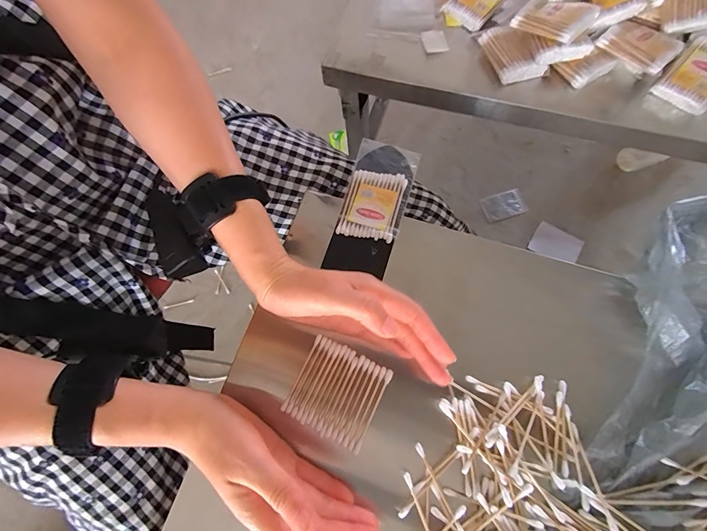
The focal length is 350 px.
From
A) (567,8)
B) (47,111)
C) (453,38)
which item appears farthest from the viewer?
(453,38)

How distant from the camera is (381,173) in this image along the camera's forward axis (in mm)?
357

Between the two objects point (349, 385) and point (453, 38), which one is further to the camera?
point (453, 38)

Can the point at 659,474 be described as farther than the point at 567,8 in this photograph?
No

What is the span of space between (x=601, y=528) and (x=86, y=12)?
0.492 meters

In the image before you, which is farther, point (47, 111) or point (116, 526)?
point (116, 526)

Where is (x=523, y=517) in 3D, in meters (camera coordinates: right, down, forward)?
(0.126, 0.186, 0.257)

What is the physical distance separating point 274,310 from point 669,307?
304mm

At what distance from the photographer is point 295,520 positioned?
0.200 meters

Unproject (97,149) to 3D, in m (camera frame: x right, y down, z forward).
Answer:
(-0.227, -0.103, 0.308)

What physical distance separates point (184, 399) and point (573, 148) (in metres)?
1.039

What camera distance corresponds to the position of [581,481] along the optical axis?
0.861 feet

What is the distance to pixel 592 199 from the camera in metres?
0.863

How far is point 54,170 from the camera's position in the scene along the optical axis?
271 millimetres

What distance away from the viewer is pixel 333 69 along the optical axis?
0.438 m

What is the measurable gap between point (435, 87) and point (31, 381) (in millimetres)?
467

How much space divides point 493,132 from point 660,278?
2.632 feet

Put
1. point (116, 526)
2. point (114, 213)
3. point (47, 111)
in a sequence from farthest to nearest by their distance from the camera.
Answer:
point (116, 526) → point (114, 213) → point (47, 111)

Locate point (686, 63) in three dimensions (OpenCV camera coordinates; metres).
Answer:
(0.368, -0.224, 0.384)

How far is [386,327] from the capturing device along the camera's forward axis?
0.235 metres

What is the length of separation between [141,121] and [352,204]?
18.6cm

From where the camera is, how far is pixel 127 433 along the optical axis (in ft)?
0.745

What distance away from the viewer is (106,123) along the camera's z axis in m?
0.303
